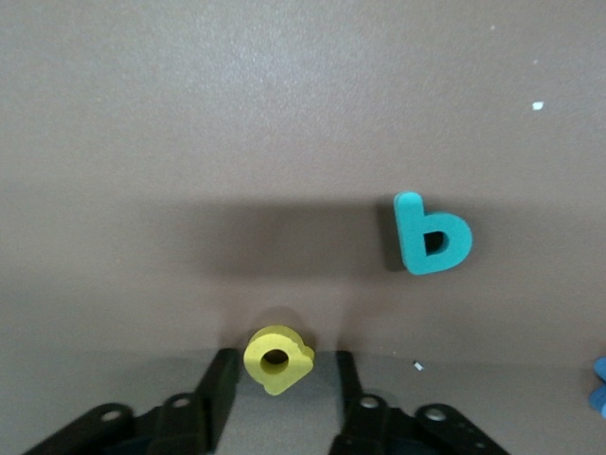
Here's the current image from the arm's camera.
[request] How far off is pixel (340,179) from whoever took this picture? In cm, please.
[reply] 13.8 centimeters
[request] Pixel (34,273) is how far from the camera? In cm, please.
[reply] 14.8 centimeters
[request] Give me the direct distance from pixel (420,20) to pixel (152,17). In cm, please.
[reply] 9.3 centimeters
[request] What's the range from the camera to pixel (91,245)? In cm, please.
[reply] 14.5 centimeters
[request] What's the as-the-crow-flies distance from pixel (34,273) to pixel (85,383)? In cm, please.
[reply] 5.3 centimeters
